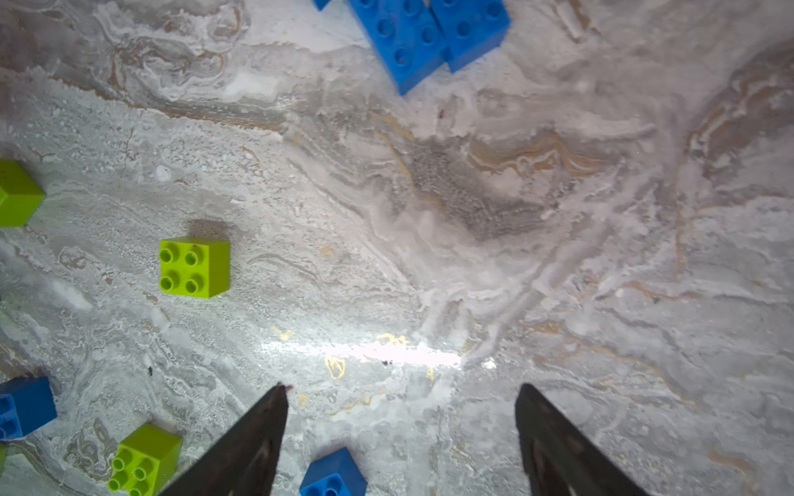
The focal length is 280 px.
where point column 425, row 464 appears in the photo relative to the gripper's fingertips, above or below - below
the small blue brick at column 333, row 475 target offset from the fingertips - left by 4.3 cm, down by 11.9 cm, forward by 3.6 cm
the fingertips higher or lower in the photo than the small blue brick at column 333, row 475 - higher
